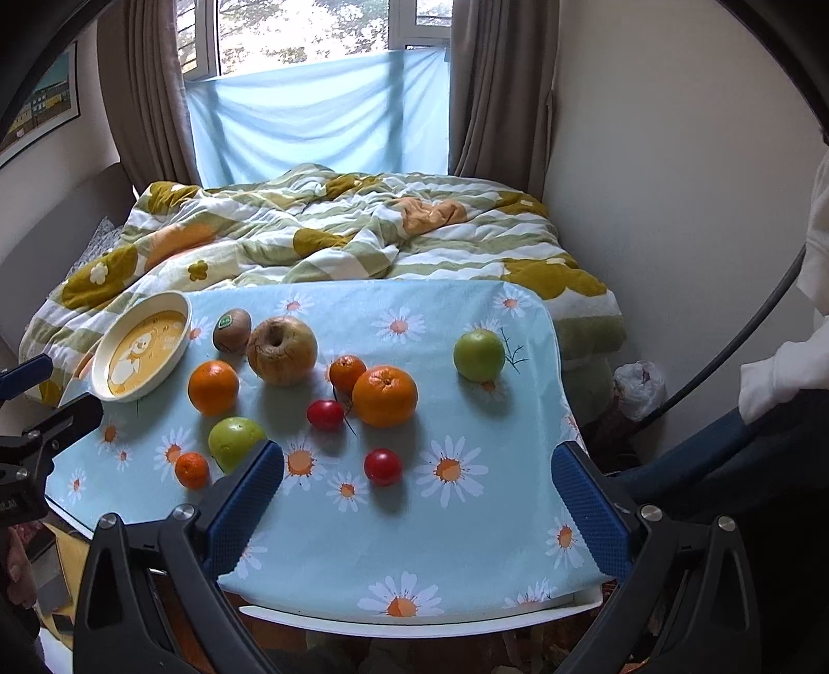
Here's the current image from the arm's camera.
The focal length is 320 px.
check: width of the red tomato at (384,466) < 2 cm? No
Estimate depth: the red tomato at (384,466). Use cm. Close to 24 cm.
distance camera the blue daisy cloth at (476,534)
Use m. Looks like 0.23 m.
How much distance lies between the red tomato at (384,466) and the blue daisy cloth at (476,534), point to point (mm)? I'd say 96 mm.
